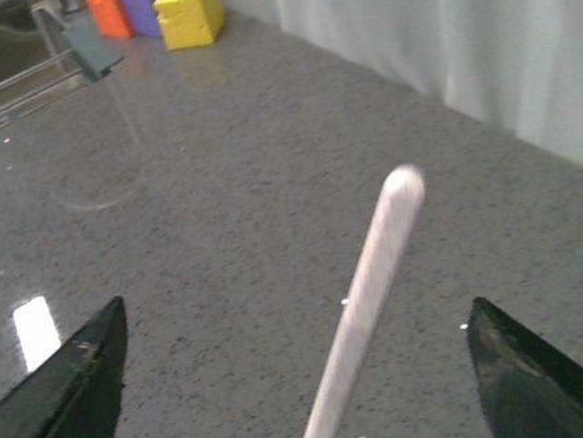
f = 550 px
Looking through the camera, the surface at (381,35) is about 475mm away.
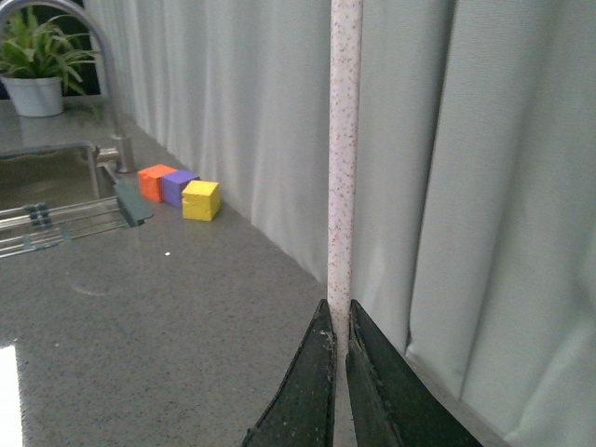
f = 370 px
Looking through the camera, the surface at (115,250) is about 635mm away.
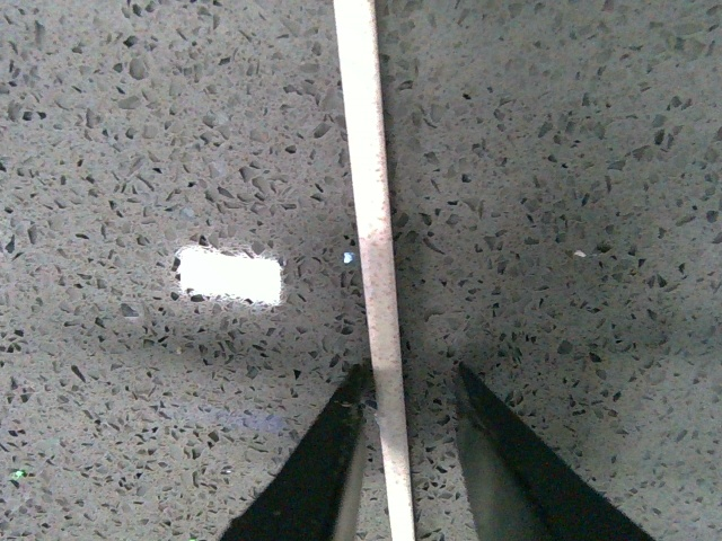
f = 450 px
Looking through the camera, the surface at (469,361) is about 100mm away.
